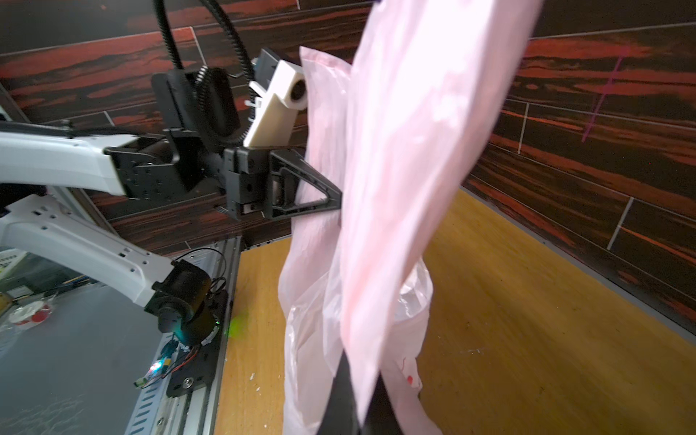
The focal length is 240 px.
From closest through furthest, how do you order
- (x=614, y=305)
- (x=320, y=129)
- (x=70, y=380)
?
(x=320, y=129), (x=614, y=305), (x=70, y=380)

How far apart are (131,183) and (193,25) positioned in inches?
16.29

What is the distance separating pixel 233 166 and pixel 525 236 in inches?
24.98

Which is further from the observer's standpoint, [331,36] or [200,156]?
[331,36]

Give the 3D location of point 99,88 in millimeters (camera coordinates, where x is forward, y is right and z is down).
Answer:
(507, -534, -245)

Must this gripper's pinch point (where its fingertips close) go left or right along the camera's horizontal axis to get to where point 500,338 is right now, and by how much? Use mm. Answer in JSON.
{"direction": "right", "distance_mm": 241}

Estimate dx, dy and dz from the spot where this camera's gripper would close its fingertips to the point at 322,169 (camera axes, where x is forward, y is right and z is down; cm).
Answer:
(12.8, -2.9, -8.9)

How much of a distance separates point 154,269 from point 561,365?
0.637 m

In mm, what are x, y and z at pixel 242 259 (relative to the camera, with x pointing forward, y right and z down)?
(661, -308, 114)

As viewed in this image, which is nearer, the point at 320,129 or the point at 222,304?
the point at 320,129

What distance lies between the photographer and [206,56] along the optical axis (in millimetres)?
532

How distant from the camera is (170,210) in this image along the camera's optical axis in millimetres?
658

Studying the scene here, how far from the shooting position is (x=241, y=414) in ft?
1.206

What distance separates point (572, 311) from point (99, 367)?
870 millimetres

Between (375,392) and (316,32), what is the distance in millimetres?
681

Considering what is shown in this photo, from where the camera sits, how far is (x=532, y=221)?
605 mm

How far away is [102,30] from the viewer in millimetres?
470

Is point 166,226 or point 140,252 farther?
point 166,226

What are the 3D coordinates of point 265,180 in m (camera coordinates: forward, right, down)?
(0.238, -0.088, -0.031)

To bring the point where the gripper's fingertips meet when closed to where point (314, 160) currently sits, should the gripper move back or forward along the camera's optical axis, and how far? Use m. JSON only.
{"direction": "forward", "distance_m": 0.129}

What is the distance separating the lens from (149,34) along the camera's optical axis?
19.35 inches

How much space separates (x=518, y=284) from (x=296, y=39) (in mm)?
691

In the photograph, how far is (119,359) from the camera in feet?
1.531

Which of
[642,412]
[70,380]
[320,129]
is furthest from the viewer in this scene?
[70,380]

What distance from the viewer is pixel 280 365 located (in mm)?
420

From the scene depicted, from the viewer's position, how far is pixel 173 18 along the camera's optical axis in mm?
490

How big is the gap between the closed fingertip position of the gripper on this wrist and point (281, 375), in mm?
390
